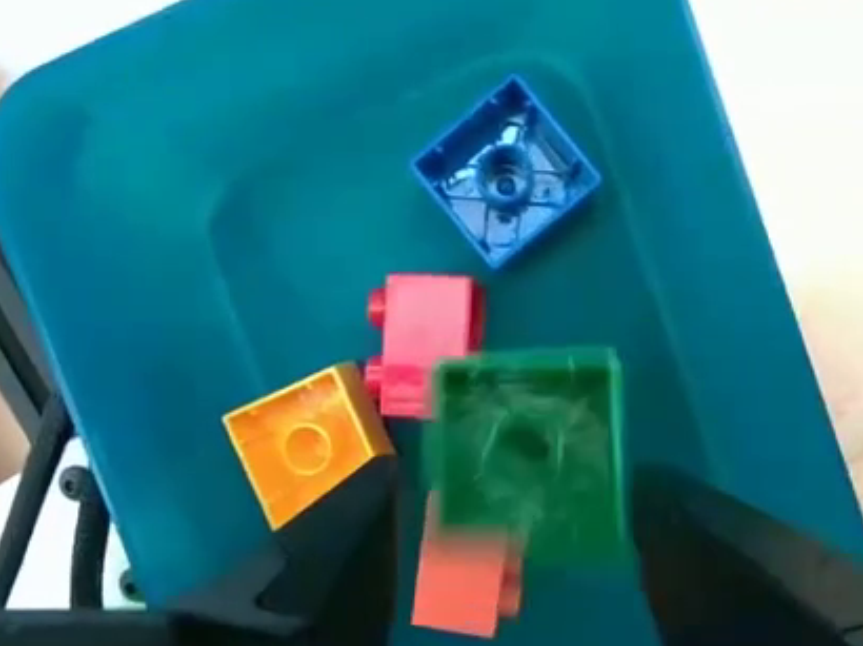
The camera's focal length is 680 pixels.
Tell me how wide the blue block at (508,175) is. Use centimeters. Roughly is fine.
Around 3cm
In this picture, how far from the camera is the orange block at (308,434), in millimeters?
Around 165mm
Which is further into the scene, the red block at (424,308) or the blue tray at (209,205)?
The blue tray
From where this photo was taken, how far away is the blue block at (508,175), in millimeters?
Around 159mm
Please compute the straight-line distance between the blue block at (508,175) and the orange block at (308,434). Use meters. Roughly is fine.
Around 0.08m
